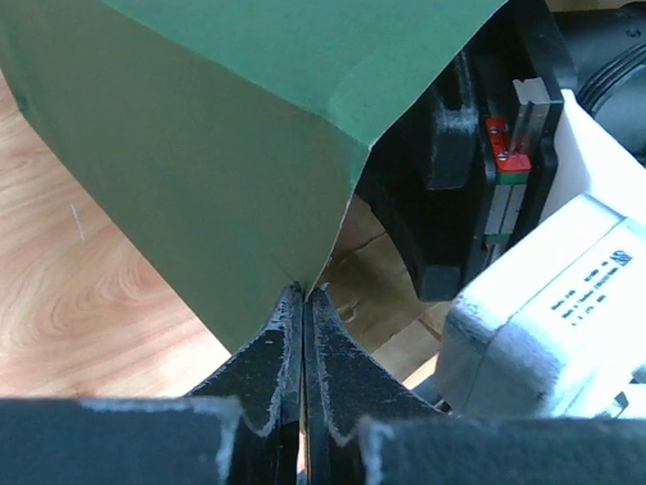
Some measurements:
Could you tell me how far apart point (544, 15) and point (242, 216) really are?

Looks like 0.096 metres.

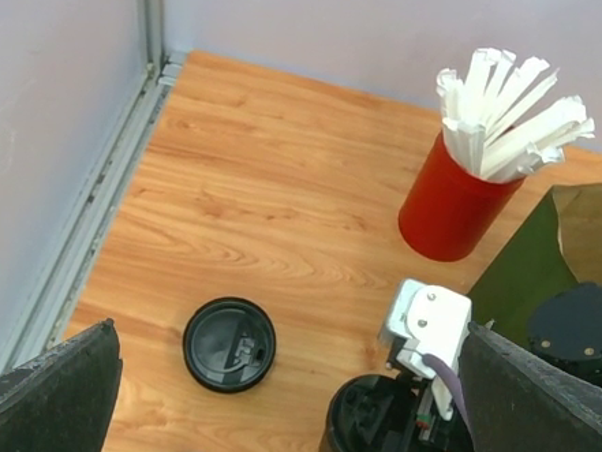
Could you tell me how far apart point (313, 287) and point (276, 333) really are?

Looks like 0.075 metres.

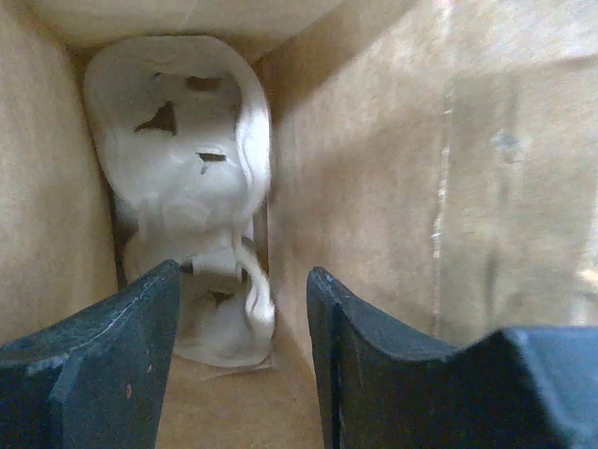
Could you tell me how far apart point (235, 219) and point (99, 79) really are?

Looks like 0.106 metres.

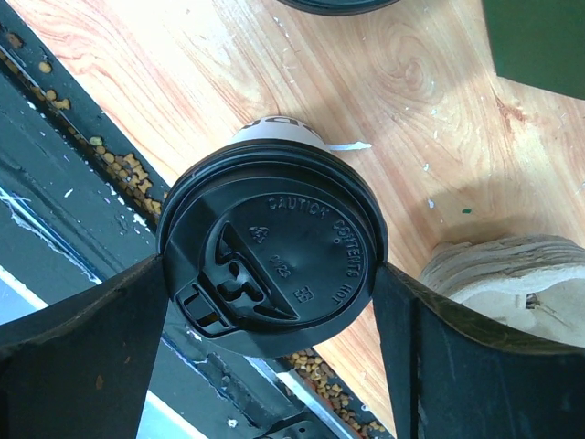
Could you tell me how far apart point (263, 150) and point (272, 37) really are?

Looks like 0.122 metres.

